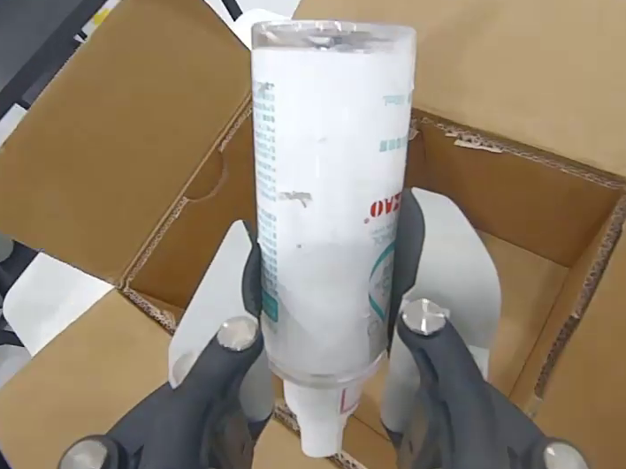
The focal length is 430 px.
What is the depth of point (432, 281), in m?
0.089
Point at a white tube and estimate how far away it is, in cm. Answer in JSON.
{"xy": [331, 84], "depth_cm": 8.3}
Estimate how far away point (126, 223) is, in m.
0.336
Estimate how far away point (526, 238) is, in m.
0.386
